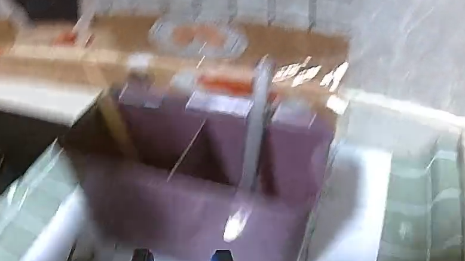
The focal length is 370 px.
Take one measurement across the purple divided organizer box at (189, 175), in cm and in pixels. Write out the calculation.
Actual size ≈ 12.8 cm
Endpoints: (172, 256), (207, 95)
Size in pixels = √((207 - 172)² + (256 - 95)²) = 165 px
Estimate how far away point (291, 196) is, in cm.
27.5
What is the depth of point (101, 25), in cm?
44.2
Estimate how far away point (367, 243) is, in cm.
28.7
